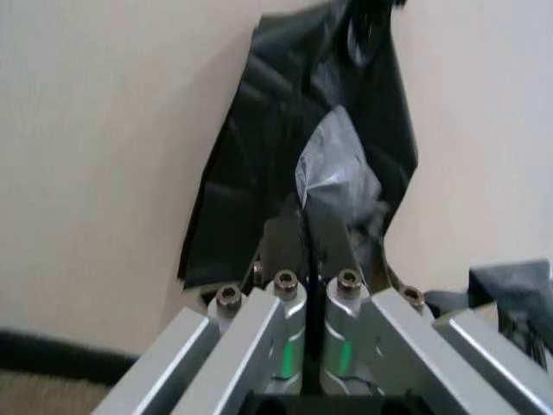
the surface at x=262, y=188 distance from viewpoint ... 38.2 centimetres
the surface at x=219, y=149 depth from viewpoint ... 33.4 centimetres
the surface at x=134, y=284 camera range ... 42.1 centimetres
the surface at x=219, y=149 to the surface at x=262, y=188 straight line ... 7.6 centimetres
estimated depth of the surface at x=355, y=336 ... 8.4 centimetres
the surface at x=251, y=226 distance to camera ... 39.7 centimetres
